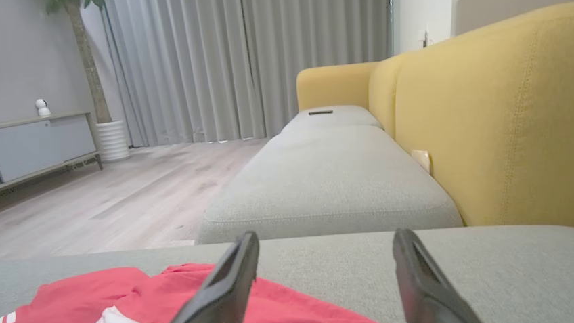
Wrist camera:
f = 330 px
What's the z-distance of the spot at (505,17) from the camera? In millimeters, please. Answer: 1143
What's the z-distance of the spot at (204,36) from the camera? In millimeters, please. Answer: 3752
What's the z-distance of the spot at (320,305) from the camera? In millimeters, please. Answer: 254
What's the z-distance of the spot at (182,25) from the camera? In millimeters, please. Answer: 3757
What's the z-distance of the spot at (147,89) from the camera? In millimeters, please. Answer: 3948
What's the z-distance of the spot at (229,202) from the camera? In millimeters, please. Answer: 744
